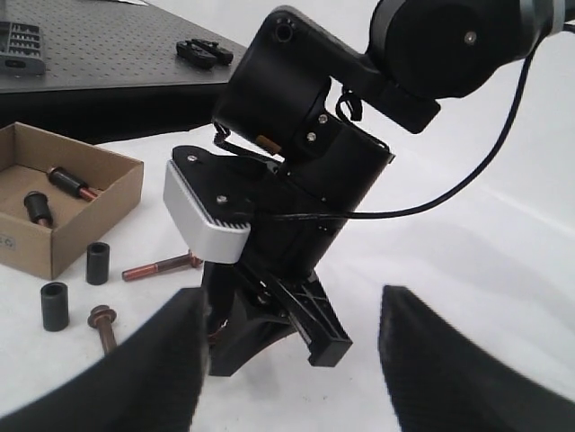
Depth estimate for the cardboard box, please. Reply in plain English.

Roughly 15.7 inches.

